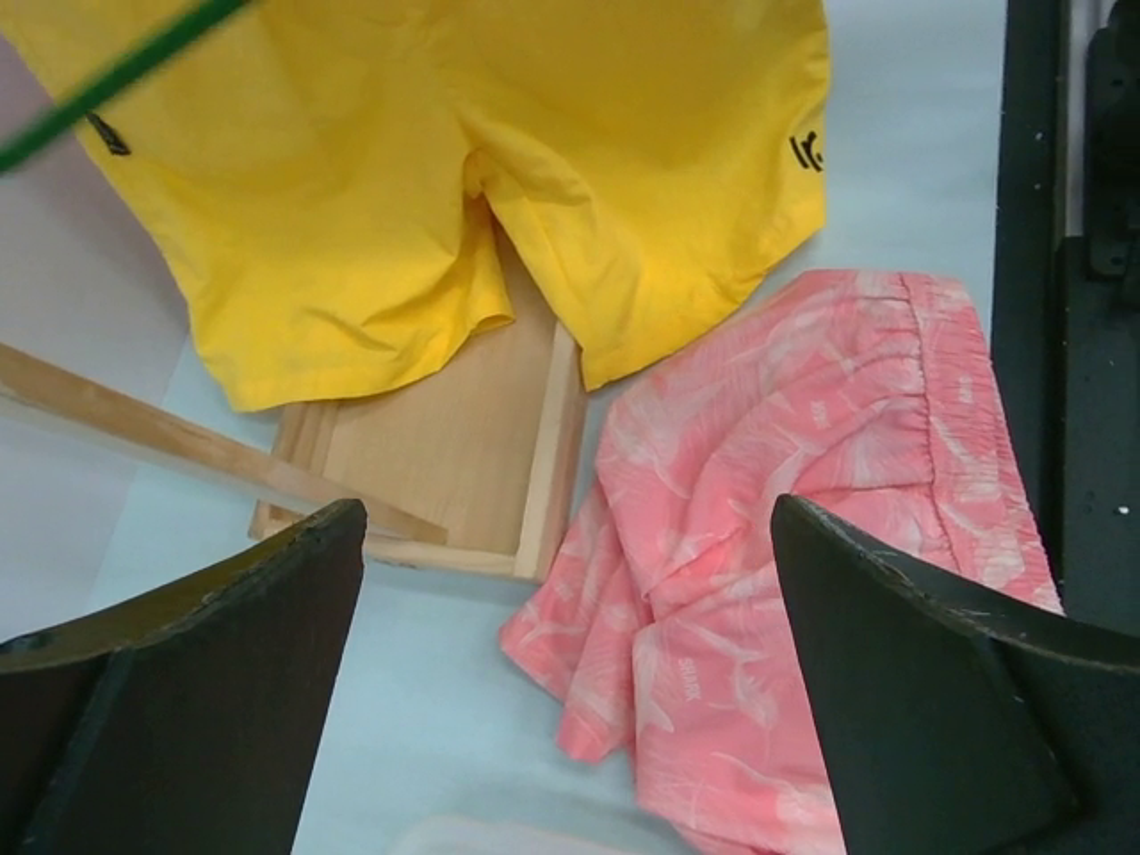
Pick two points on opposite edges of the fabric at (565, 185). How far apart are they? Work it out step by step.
True span ≈ 52.4 cm
Edge pixels: (136, 213), (822, 169)
Span in pixels = √((822 - 136)² + (213 - 169)²) = 687 px
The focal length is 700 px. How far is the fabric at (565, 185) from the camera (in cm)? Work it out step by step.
Distance from the camera = focal length · true span / span in pixels = 700 · 52.4 / 687 = 53.4 cm
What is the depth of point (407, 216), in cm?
54.1
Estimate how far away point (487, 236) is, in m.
0.571
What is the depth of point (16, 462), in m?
0.557
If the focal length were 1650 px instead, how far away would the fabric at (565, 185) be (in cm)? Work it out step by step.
Distance from the camera = focal length · true span / span in pixels = 1650 · 52.4 / 687 = 125.9 cm
